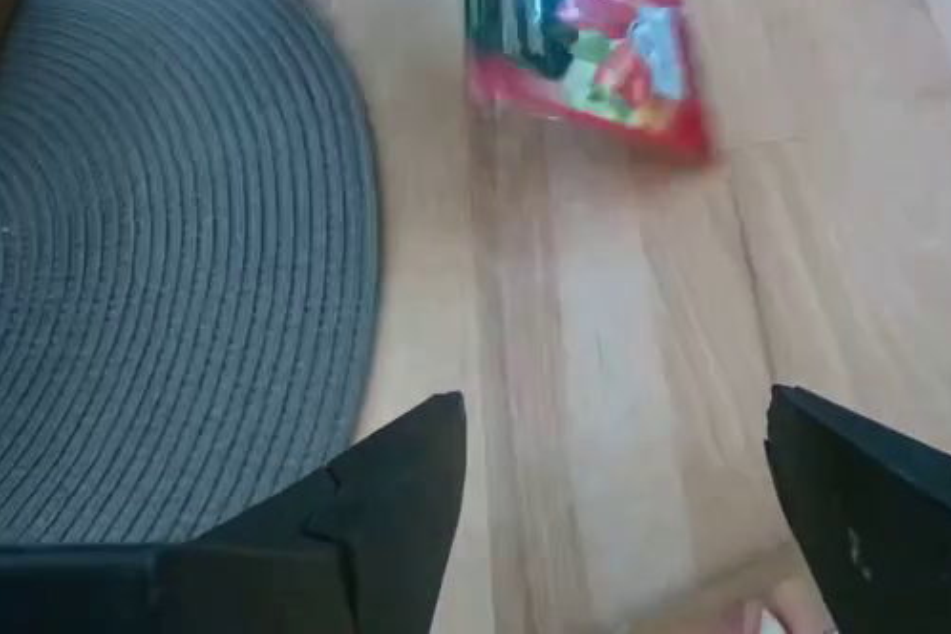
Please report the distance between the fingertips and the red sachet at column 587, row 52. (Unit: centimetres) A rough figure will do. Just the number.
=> 9
